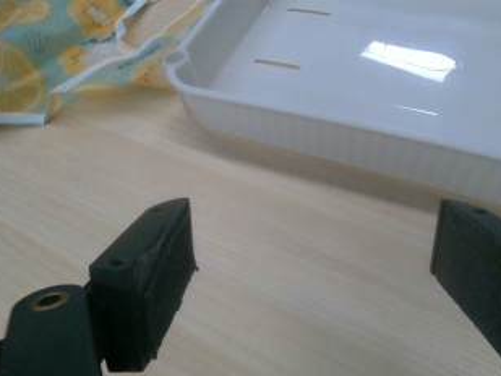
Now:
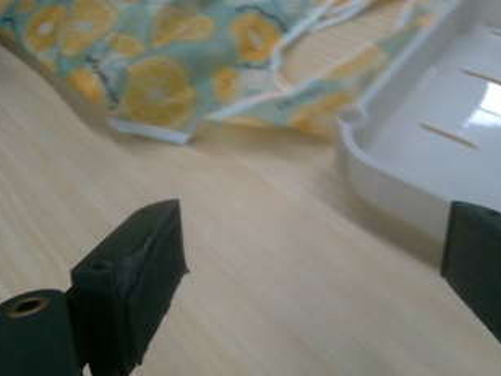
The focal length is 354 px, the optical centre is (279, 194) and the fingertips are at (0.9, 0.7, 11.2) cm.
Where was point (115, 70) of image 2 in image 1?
out of view
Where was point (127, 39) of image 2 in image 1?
out of view
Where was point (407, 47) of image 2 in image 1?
out of view
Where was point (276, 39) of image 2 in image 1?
[120, 13]
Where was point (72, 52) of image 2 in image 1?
out of view
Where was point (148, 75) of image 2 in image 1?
out of view
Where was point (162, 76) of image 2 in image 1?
out of view
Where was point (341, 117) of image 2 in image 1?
[165, 60]
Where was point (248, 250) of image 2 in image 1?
[114, 197]
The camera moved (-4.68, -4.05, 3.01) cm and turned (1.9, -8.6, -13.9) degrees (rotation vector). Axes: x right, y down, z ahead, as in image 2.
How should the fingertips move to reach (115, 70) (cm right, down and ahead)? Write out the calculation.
In image 1: out of view, so can't triangulate
Depth ≈ 23.7 cm
Right of the camera ≈ -11.1 cm
Down from the camera ≈ -8.4 cm
Offset = (right, down, depth) - fingertips = (-11.1, -8.4, 23.7) - (0.9, 0.7, 11.2) = (-12.0, -9.1, 12.5) cm
Would the fingertips close on that exact spot? no
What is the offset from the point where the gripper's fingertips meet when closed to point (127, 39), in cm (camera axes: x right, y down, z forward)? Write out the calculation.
In image 1: out of view, so can't triangulate
Depth ≈ 25.2 cm
Right of the camera ≈ -11.0 cm
Down from the camera ≈ -11.1 cm
Offset = (right, down, depth) - fingertips = (-11.0, -11.1, 25.2) - (0.9, 0.7, 11.2) = (-11.9, -11.8, 14.0) cm
Would the fingertips close on that exact spot? no
